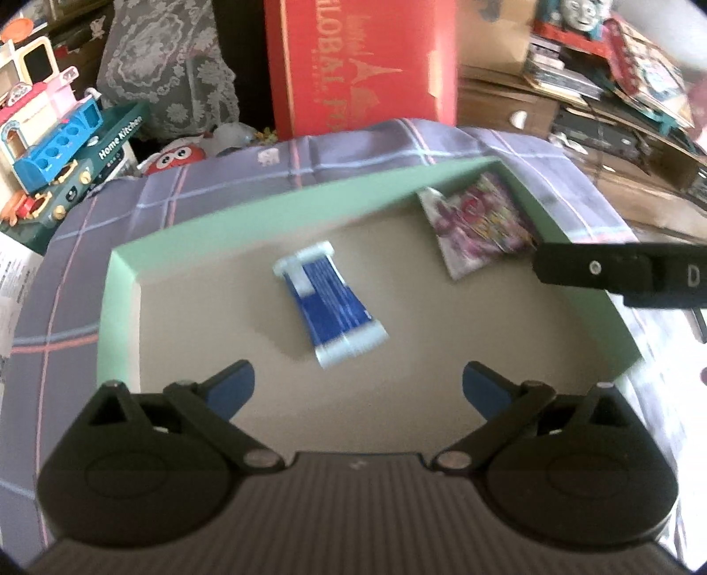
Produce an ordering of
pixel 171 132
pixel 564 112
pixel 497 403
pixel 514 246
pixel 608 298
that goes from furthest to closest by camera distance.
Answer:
pixel 171 132 → pixel 564 112 → pixel 514 246 → pixel 608 298 → pixel 497 403

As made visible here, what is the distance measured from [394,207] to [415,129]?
0.548ft

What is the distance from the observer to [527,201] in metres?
0.271

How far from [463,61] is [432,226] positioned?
540mm

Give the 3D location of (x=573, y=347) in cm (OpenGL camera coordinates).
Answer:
(18.4, -5.4, -23.1)

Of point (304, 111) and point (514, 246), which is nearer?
point (514, 246)

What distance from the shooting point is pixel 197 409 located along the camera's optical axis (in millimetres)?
75

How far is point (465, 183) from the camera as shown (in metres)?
0.301

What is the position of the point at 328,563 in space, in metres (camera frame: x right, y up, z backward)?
(-0.004, -0.041, -0.035)

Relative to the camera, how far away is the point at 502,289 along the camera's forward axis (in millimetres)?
267

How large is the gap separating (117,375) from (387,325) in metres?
0.214

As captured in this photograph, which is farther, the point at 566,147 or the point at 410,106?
the point at 566,147

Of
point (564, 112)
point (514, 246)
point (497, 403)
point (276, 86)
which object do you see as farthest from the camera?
point (564, 112)

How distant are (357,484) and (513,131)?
81.6 centimetres

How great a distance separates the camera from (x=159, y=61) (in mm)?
624

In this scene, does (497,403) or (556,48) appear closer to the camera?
(497,403)

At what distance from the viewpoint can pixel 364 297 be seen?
26.2 cm

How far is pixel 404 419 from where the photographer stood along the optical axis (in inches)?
8.27

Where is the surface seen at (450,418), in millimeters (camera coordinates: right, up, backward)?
(66, -93, -209)

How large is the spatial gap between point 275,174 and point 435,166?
18.5 cm

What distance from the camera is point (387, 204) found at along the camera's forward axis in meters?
0.297

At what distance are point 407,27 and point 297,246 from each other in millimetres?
462

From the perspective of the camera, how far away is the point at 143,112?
0.689 m
